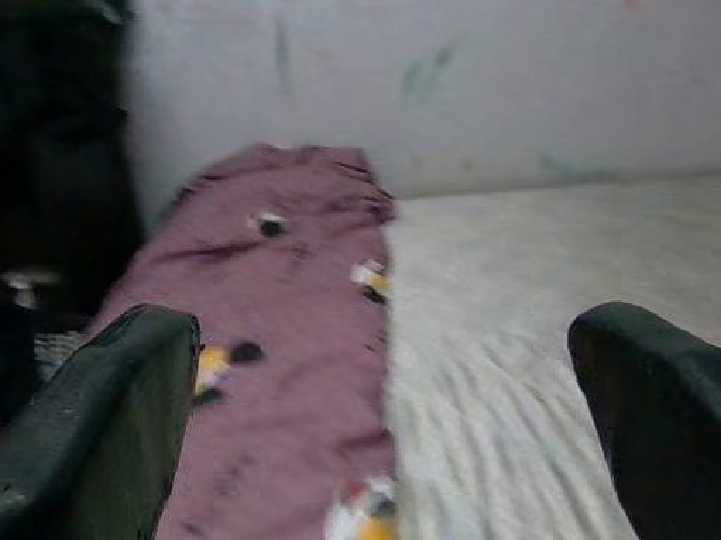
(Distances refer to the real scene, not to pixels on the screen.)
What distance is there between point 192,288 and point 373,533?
0.561 m

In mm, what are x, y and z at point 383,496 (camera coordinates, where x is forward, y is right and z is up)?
(497, 20, -199)

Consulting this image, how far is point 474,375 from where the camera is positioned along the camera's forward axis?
0.689m

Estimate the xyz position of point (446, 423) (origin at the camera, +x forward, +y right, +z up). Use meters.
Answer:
(0.615, 0.092, -0.166)

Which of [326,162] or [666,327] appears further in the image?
[326,162]

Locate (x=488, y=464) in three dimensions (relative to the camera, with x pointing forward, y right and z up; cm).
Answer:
(55.6, 12.5, -19.0)

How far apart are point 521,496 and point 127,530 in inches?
20.11

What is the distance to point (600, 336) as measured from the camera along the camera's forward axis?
9.4 centimetres

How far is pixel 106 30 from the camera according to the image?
42.54 inches

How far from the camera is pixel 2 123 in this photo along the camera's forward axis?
2.942ft

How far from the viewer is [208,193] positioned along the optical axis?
117.6cm

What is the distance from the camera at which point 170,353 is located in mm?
83

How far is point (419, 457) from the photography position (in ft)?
1.877

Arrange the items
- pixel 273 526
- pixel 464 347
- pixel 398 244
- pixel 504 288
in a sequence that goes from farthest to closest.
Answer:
pixel 398 244 → pixel 504 288 → pixel 464 347 → pixel 273 526

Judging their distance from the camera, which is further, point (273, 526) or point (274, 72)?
point (274, 72)

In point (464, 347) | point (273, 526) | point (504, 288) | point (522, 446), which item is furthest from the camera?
point (504, 288)

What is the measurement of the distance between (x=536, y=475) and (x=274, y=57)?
100.9cm

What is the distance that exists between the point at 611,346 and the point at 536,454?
1.705 feet

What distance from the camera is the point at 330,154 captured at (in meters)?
1.256

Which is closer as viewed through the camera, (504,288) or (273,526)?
(273,526)

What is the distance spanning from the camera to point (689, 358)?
0.074 meters

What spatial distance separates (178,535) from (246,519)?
59 mm

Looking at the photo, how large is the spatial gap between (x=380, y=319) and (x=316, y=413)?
0.715 feet
